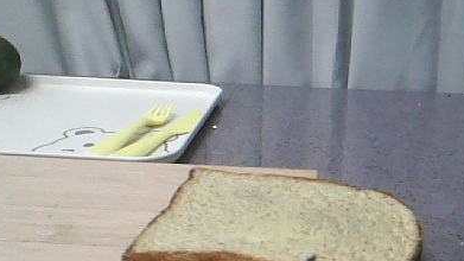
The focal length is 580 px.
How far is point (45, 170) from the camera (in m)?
0.42
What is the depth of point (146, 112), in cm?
61.7
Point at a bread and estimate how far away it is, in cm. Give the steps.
Position in the image: (241, 233)
Opposite edges: (147, 225), (420, 250)
Apparent size = √((420 − 147)² + (250 − 225)²) = 274 px
True size ≈ 14.0 cm
Depth = focal length × true size ÷ apparent size = 580 × 14.0 ÷ 274 = 29.6 cm
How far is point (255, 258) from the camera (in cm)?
27.4
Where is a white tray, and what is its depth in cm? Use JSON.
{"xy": [55, 116], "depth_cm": 58.8}
